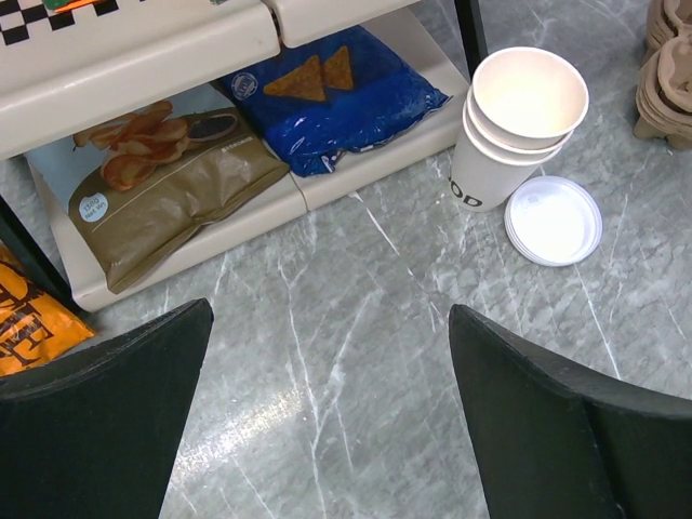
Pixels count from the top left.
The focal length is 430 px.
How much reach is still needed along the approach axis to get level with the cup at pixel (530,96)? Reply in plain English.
To be level with the cup at pixel (530,96), the gripper must still advance 0.247m.

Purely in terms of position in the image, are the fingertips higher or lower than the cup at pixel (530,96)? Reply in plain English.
The fingertips are lower in the image.

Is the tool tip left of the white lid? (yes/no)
yes

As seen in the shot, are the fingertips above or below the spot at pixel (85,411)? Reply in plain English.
The fingertips appear above the spot at pixel (85,411) in the shot.

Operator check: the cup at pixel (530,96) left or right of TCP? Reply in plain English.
To grasp the cup at pixel (530,96), the jaws have to slide right.

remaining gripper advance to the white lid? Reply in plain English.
Looking down the gripper's axis, the fingertips are behind the white lid by 0.223m.

